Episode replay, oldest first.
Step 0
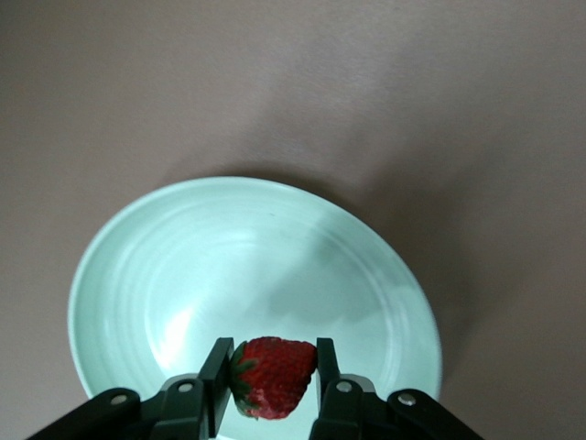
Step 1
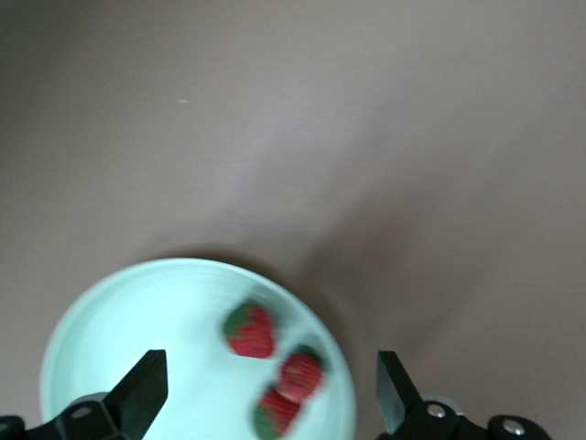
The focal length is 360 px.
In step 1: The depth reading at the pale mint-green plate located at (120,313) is 9 inches.
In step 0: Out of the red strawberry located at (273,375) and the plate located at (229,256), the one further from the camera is the plate.
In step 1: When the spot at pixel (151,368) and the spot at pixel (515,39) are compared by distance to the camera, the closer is the spot at pixel (151,368).
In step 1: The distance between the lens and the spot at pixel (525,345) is 9 inches.
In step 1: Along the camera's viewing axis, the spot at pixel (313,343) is 9 inches out.
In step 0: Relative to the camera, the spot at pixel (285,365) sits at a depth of 5 inches.
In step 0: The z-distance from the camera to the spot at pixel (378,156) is 7 inches.
